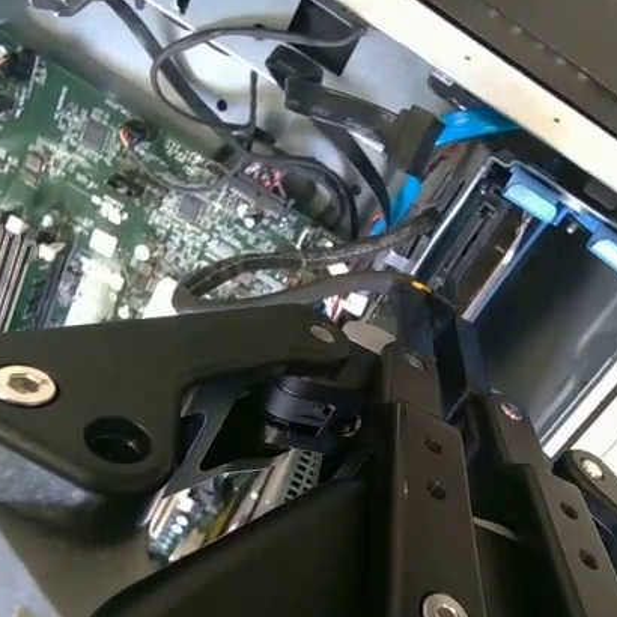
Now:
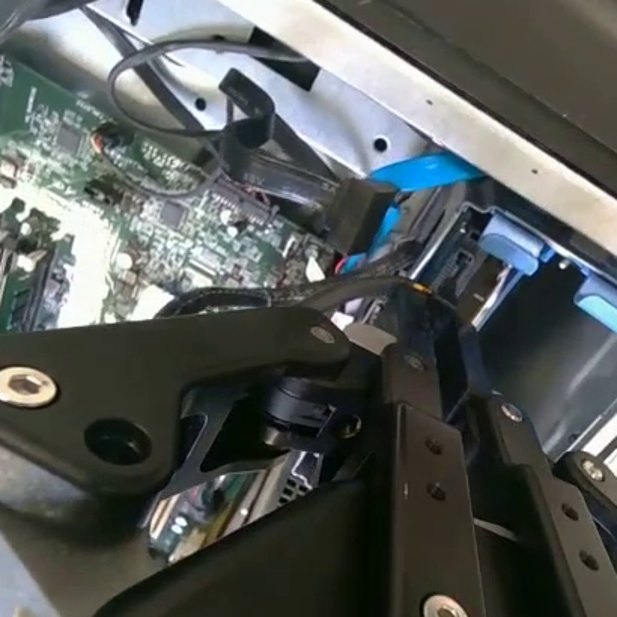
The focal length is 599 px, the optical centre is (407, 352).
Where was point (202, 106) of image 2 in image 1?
[223, 107]
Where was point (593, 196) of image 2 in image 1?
[606, 143]
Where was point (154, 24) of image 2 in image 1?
[200, 14]
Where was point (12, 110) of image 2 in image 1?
[42, 108]
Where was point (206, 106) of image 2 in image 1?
[228, 106]
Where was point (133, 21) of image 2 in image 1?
[182, 10]
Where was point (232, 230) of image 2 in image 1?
[249, 222]
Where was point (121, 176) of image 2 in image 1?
[143, 171]
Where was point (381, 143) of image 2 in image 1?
hidden
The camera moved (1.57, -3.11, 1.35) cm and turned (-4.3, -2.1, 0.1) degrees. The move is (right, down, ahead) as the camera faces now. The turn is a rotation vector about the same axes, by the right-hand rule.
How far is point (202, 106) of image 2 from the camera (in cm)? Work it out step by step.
Match in image 1: (223, 107)
Lens distortion: small
Corrected for the turn = (223, 107) rotated by (4.3, 2.1, -0.1) degrees = (240, 56)
Parallax in y = 56 − 106 = -50 px
Pixels from centre = 56 − 352 = -296 px
Depth = (focal length × move down − pixels from centre × move ahead) ÷ parallax = (599 × (-3.11) − (-296) × 1.35) ÷ (-50) = (-1862.89 − (-399.6)) ÷ (-50) = -1463.29 ÷ (-50) = 29.3 cm
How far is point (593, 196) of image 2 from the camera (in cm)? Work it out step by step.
Match in image 1: (606, 143)
Lens distortion: small
Corrected for the turn = (606, 143) rotated by (4.3, 2.1, -0.1) degrees = (637, 88)
Parallax in y = 88 − 196 = -108 px
Pixels from centre = 88 − 352 = -264 px
Depth = (focal length × move down − pixels from centre × move ahead) ÷ parallax = (599 × (-3.11) − (-264) × 1.35) ÷ (-108) = (-1862.89 − (-356.4)) ÷ (-108) = -1506.49 ÷ (-108) = 13.9 cm
